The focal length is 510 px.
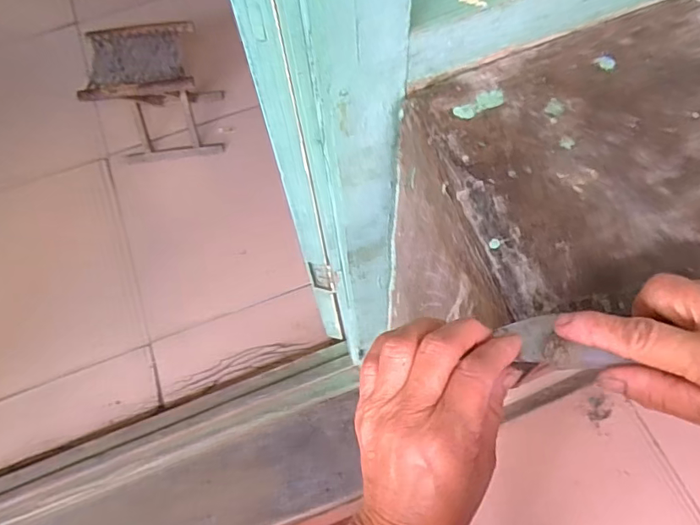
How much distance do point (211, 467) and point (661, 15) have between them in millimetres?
1058

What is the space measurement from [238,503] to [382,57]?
1.037 meters

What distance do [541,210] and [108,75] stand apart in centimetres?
120.5

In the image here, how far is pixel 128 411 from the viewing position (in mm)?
1121

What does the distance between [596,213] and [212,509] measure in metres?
1.036

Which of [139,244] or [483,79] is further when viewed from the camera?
[139,244]

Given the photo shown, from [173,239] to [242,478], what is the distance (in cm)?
61.6

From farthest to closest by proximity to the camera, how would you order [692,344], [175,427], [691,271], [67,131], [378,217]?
[67,131]
[175,427]
[378,217]
[691,271]
[692,344]

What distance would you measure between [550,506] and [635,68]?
994 mm

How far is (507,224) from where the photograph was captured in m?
0.328

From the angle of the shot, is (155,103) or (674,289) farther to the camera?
(155,103)

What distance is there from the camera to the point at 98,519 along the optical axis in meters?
1.067

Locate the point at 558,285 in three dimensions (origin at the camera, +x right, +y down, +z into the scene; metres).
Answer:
(0.127, 0.014, 0.311)

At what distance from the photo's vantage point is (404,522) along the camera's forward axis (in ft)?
0.842

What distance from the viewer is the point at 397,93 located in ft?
1.244

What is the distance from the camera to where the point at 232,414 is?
1.081 metres

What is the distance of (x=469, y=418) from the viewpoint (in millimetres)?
247

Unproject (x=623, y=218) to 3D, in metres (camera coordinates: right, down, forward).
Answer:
(0.176, -0.028, 0.328)

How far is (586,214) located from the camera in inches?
13.02

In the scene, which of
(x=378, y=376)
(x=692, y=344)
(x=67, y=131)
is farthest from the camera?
(x=67, y=131)

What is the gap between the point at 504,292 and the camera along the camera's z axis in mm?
311

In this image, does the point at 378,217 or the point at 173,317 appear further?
the point at 173,317

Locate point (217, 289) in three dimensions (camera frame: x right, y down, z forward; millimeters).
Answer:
(-336, 69, 1290)
